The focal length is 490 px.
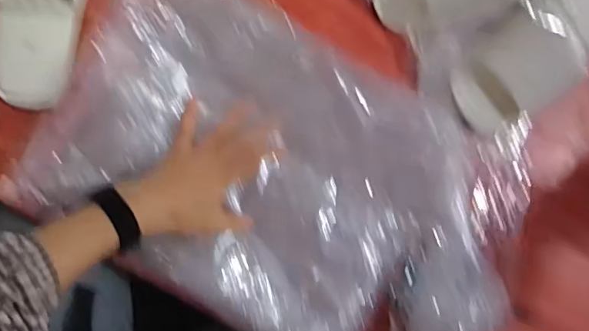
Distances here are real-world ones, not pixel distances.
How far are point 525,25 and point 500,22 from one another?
0.022 metres

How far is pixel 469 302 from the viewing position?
52.4 cm

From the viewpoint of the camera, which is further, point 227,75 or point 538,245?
point 538,245

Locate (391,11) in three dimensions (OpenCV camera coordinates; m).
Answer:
(0.101, -0.164, 0.536)

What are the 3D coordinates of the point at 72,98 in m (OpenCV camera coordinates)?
(-0.228, -0.069, 0.476)

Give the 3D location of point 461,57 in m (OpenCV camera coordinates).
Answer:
(0.168, -0.111, 0.529)

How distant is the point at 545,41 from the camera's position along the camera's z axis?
521 millimetres

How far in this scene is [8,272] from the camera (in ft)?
1.092

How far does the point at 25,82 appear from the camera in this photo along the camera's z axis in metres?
0.489

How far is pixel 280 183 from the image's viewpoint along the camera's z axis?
0.525 metres

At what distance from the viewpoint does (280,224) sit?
0.526 m

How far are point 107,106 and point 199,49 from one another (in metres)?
0.112

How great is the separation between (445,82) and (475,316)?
23.8cm

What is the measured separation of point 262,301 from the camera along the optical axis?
51.5cm

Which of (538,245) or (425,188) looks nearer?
(425,188)

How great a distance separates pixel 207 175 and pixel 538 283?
38.3 cm

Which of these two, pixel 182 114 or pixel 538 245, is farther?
pixel 538 245

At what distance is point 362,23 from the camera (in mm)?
544

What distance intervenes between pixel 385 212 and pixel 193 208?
0.202 m

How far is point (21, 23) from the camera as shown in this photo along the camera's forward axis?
18.83 inches

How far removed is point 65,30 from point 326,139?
0.984ft
